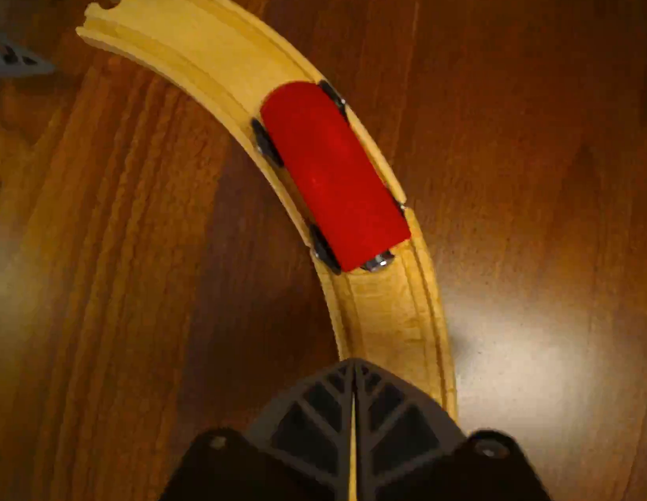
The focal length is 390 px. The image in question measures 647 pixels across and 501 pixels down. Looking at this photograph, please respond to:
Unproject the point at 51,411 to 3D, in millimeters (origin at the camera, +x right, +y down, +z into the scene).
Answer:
(-121, 70, 156)

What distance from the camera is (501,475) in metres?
0.062

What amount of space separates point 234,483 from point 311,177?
0.290 feet

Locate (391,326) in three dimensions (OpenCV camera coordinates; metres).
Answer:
(0.024, 0.027, 0.134)

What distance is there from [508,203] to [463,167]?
0.023 meters

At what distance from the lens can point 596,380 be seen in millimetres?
135

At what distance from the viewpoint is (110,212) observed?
15.9 centimetres

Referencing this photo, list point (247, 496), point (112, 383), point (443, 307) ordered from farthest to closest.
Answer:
point (112, 383)
point (443, 307)
point (247, 496)

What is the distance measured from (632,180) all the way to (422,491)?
6.02 inches

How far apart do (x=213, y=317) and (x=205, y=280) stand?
0.015 m

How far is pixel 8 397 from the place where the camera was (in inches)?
6.25

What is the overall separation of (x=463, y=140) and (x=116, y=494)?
0.683 ft

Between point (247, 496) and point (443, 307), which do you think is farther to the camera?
point (443, 307)

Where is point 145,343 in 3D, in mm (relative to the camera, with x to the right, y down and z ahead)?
(-73, 37, 154)

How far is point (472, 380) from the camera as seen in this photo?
14.0cm

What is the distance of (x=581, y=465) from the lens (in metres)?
0.133

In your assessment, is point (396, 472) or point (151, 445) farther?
point (151, 445)

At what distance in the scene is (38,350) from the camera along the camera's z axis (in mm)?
158

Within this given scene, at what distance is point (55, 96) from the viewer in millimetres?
166

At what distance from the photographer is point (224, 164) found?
0.155 m

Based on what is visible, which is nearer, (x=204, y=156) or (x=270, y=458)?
(x=270, y=458)

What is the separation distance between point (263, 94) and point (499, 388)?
5.69 inches

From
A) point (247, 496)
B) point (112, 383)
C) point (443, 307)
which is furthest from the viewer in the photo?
point (112, 383)
